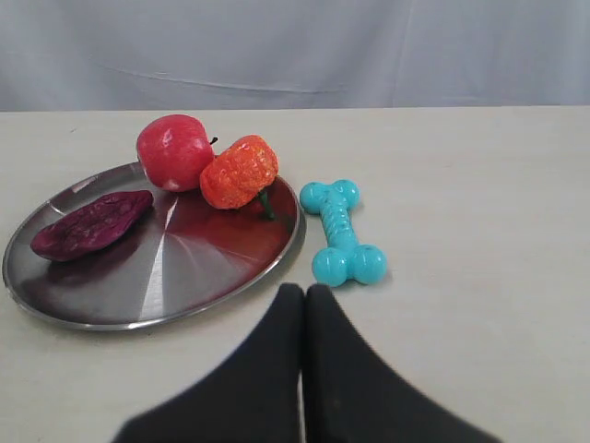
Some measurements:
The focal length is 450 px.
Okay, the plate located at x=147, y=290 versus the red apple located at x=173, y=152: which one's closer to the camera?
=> I'd say the plate.
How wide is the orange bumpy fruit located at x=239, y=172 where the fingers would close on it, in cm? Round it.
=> Roughly 5 cm.
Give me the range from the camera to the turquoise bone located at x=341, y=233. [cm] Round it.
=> Roughly 39 cm from the viewpoint.
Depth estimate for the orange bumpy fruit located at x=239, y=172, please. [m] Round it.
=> Estimated at 0.44 m.
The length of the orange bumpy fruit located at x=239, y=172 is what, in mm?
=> Roughly 83 mm at its longest.
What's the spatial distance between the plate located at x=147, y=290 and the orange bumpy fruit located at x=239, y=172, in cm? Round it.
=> Best guess: 14 cm.
